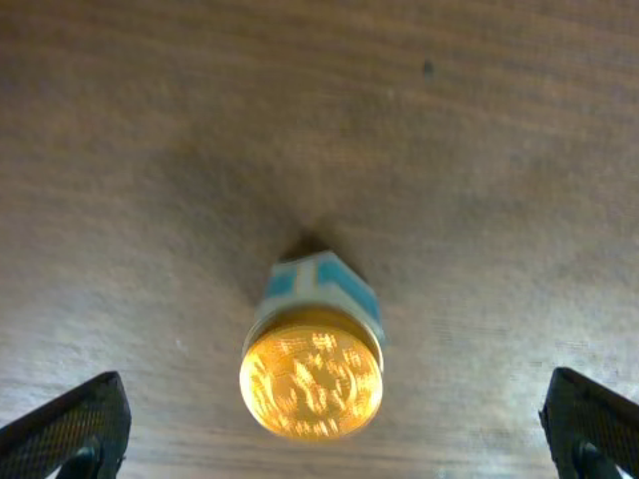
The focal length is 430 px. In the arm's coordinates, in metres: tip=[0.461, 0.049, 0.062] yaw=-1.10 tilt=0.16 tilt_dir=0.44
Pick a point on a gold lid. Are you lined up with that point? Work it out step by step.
Gold lid: pixel (310, 385)
Spot straight below the gripper: (337, 342)
Offset right in the picture ≈ -0.007 m
Offset up in the picture ≈ -0.012 m
Picture right, in the arm's axes = (cos(yaw), sin(yaw)) = (cos(-1.10), sin(-1.10)) = (0.454, -0.891)
Picture up, in the arm's axes = (-sin(yaw), cos(yaw)) = (0.891, 0.454)
Move = offset right * picture right + offset up * picture up = -0.007 * (0.454, -0.891) + (-0.012) * (0.891, 0.454) = (-0.014, 0.001) m
New position = tip + move = (0.461, 0.049) + (-0.014, 0.001) = (0.447, 0.050) m
Length of the move = sqrt((-0.014)^2 + 0.001^2) = 0.014 m
Lined up (within 0.02 m)? 0.014 < 0.02, so yes
